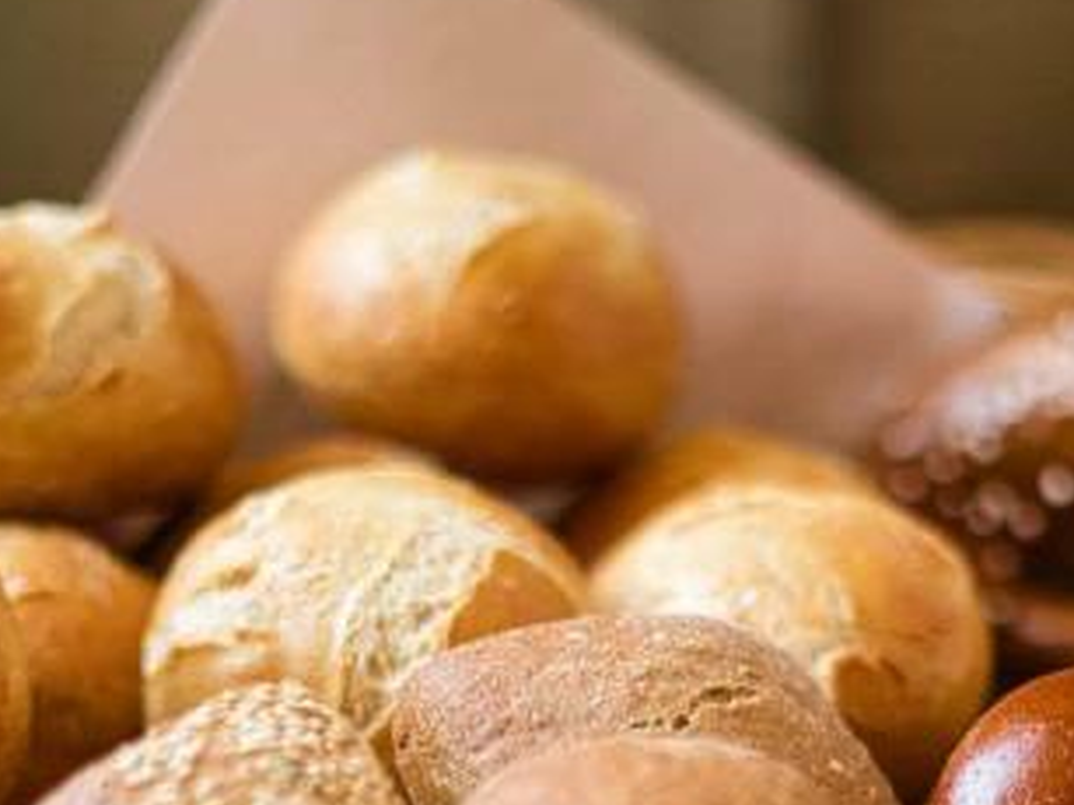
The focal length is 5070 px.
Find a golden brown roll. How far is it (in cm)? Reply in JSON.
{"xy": [648, 701], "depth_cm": 91.4}
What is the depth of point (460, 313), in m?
1.09
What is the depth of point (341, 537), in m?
1.00
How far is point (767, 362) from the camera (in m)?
1.23
